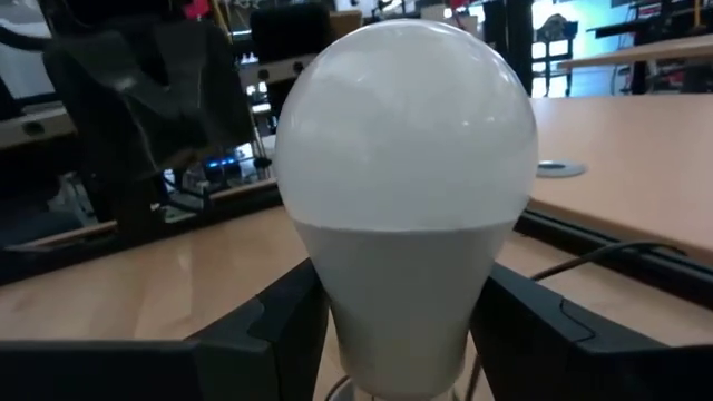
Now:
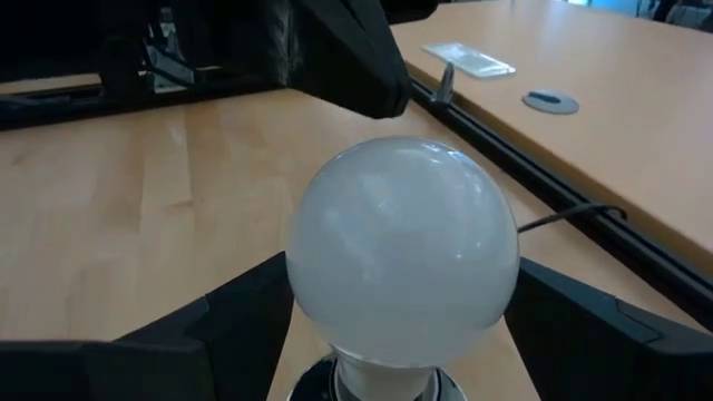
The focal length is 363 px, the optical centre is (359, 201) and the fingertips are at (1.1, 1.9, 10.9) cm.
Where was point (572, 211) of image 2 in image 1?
[599, 252]
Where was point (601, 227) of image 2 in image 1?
[645, 264]
